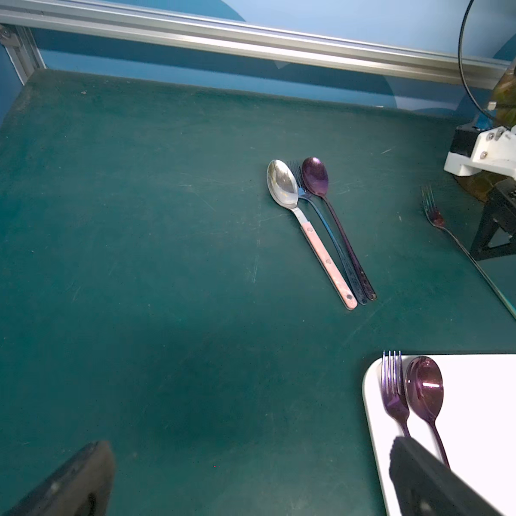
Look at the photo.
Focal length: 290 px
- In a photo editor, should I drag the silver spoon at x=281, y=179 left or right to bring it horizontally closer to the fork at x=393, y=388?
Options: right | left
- right
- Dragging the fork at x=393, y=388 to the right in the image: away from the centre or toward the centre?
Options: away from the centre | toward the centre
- away from the centre
